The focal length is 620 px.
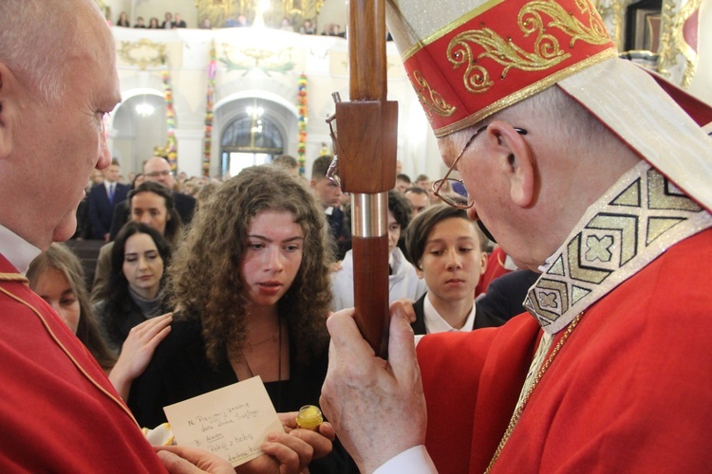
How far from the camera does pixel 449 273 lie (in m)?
2.62

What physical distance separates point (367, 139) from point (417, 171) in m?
15.4

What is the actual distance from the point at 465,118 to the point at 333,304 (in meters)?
2.05

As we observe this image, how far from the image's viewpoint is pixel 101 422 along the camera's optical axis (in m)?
0.96

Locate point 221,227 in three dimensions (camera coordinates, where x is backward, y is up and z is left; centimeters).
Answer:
(-207, 3, 45)

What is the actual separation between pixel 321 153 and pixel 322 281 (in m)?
15.3

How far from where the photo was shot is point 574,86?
102cm

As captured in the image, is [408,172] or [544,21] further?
[408,172]

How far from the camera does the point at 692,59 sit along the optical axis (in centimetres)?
446

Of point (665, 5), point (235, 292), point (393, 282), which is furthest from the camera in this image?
point (665, 5)

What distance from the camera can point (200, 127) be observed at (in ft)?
56.6

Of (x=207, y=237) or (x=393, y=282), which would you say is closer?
(x=207, y=237)

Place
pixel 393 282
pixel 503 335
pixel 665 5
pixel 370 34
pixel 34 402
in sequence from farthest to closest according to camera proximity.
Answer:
pixel 665 5 → pixel 393 282 → pixel 503 335 → pixel 370 34 → pixel 34 402

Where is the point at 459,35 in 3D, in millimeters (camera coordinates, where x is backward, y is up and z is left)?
(-1122, 366, -187)

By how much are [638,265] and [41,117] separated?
3.11 ft

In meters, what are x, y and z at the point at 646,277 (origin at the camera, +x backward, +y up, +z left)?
(-0.91, -0.06, -0.43)

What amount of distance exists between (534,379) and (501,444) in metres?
0.15

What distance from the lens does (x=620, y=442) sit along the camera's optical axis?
800 millimetres

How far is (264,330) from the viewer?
2131 mm

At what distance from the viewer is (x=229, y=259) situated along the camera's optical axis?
6.63 feet

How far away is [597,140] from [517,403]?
0.53 metres

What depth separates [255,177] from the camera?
2.15m

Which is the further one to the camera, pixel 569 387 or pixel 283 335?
pixel 283 335
